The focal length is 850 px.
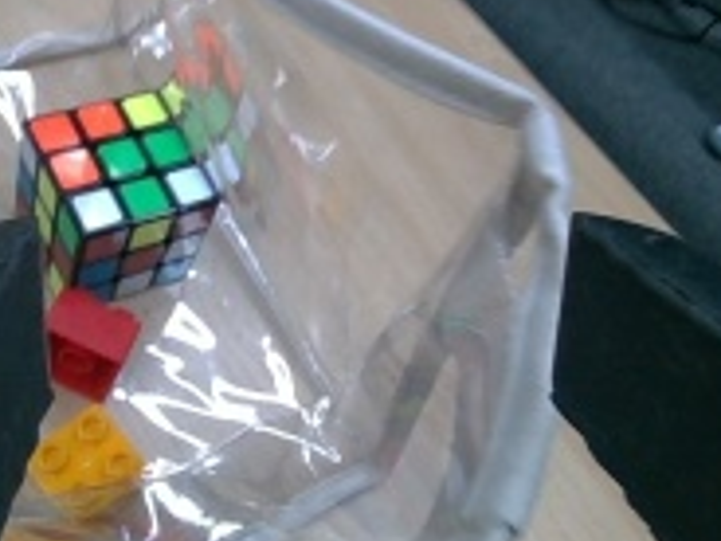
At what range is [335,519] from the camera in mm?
323

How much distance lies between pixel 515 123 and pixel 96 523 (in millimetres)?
204

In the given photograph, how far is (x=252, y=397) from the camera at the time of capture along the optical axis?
334 millimetres

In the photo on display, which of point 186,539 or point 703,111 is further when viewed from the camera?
point 703,111

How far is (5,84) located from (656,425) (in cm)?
34.7

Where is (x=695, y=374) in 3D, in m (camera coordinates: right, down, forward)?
(0.029, 0.009, 0.082)

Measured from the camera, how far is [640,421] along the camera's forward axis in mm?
91

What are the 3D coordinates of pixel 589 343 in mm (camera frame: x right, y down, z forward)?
(25, 8, 100)

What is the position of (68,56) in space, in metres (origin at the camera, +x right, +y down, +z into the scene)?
(-0.139, -0.102, 0.385)

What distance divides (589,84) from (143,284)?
1458mm

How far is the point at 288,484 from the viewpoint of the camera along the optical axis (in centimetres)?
32.2

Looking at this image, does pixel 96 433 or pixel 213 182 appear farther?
pixel 213 182

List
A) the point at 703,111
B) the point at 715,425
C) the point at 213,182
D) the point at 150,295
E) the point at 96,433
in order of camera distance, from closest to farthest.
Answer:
the point at 715,425, the point at 96,433, the point at 213,182, the point at 150,295, the point at 703,111

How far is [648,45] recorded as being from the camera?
1.791m

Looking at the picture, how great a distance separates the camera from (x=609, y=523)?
14.59 inches

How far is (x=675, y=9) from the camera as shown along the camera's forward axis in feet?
6.231

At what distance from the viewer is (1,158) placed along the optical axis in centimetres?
34.3

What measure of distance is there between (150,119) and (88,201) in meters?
0.047

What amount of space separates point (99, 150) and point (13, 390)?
228 mm

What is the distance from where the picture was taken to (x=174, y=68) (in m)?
0.401

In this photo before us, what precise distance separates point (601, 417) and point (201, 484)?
235 millimetres

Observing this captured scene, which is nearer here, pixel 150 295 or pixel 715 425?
pixel 715 425

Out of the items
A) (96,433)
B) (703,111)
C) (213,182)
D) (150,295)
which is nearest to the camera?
(96,433)
